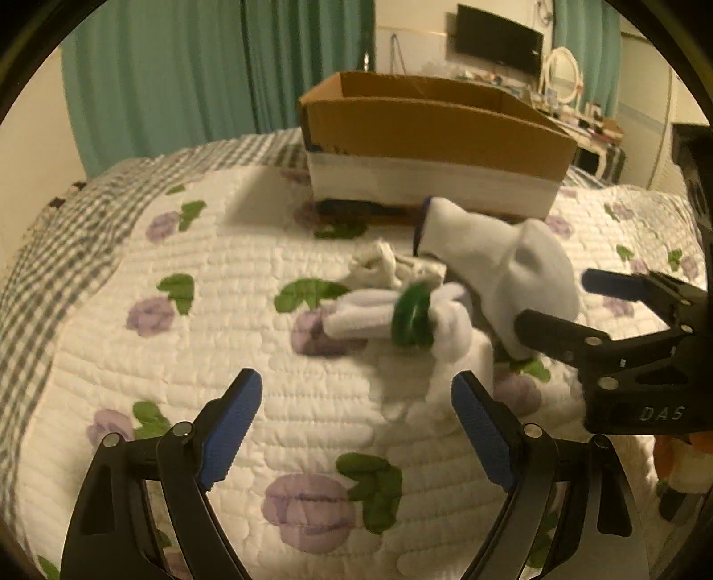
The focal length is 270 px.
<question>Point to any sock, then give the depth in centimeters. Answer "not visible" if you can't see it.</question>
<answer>(503, 263), 13.4 centimetres</answer>
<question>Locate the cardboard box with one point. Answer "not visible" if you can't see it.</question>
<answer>(427, 142)</answer>
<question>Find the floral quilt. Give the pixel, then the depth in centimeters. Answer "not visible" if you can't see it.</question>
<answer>(223, 338), 15.2 centimetres</answer>
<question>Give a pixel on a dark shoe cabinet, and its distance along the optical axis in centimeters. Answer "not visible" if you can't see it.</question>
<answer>not visible</answer>
